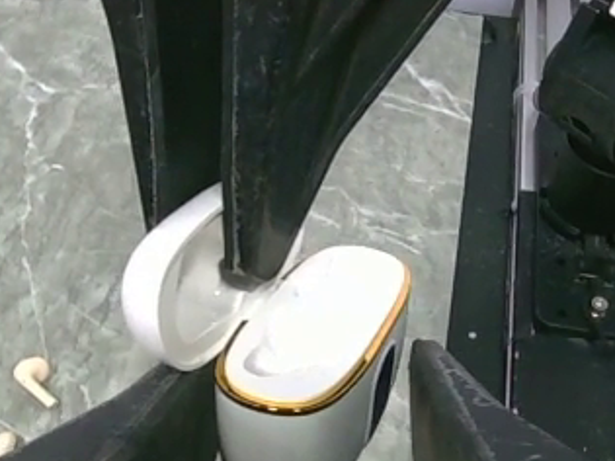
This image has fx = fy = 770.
Q: Find out if the point at 282,419 is farther than 0.3m from the camera
A: no
Q: The point at 250,243: how much farther than the point at 137,413 in meters? Just the number.
A: 0.028
Q: Next, the distance between the point at 36,0 and the point at 282,419. Measure in meters. Just the number.
A: 0.658
Q: Please report the distance between the lens and the point at 184,385. Measure in meters. Just the number.
A: 0.116
Q: Can you estimate how far the point at 137,413 is from the point at 184,385 in meters? Just the number.
A: 0.014
Q: How far into the scene is the point at 36,0, counting from the camera in meters? Just the number.
A: 0.684
Q: What distance separates the point at 172,71 from the camera in meters? Just the number.
A: 0.127
